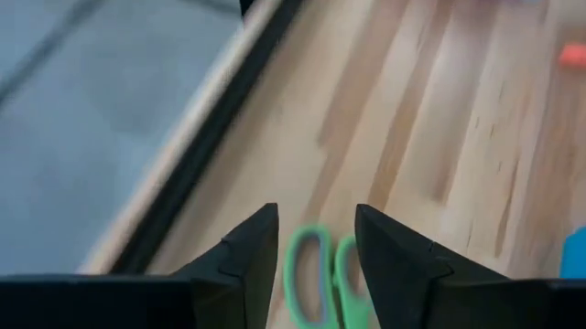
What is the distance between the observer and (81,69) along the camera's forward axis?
1427mm

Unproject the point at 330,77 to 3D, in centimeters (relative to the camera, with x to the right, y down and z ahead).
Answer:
(3.3, -8.2, 27.0)

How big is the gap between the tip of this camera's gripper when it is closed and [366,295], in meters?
0.12

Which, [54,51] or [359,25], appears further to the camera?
[54,51]

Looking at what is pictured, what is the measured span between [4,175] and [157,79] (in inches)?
29.49

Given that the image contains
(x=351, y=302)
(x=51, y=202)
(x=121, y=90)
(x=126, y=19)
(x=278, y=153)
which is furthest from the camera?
(x=126, y=19)

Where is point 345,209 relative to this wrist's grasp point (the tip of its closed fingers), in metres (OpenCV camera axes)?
(0.028, 0.013, 0.117)

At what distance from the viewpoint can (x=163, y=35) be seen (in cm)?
151.2

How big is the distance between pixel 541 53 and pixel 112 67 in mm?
1661

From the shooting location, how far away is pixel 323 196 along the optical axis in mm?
231

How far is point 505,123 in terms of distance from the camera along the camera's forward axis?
257 millimetres

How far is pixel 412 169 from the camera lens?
24.0 cm

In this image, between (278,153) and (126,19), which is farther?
(126,19)

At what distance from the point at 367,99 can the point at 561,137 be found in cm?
16.9

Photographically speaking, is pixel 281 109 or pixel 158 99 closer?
pixel 281 109

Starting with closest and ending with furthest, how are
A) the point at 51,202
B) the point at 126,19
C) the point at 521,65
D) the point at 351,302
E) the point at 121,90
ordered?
the point at 351,302 < the point at 521,65 < the point at 51,202 < the point at 121,90 < the point at 126,19

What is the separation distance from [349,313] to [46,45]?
1953mm

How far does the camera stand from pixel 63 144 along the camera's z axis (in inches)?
50.61

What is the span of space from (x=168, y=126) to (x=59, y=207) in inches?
21.16

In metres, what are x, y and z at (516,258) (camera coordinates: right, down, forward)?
(0.163, 0.067, 0.215)

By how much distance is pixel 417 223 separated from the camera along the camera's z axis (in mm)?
224

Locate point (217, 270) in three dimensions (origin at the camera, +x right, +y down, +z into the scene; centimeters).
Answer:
(-1.6, 2.1, 6.0)

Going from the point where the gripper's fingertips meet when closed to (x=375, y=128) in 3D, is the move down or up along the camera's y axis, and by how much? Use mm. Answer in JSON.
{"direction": "up", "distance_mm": 52}

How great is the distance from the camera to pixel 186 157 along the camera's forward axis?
0.24 m

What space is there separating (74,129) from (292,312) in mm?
1511

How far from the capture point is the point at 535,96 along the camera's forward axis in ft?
0.88

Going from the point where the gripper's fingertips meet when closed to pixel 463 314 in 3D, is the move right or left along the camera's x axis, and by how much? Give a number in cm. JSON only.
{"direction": "right", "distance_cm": 1.9}
